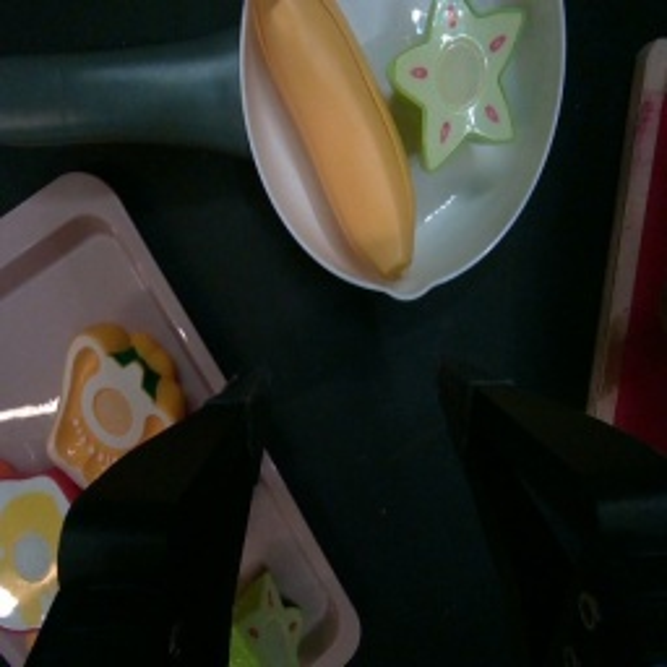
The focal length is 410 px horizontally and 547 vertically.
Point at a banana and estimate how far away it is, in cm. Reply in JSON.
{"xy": [316, 63], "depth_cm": 13.9}
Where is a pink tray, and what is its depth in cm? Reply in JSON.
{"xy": [74, 259], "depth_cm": 17.2}
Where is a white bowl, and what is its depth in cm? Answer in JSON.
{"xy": [470, 201], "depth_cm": 16.9}
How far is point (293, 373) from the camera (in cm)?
18.9
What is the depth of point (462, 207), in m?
0.17
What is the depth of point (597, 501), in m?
0.07
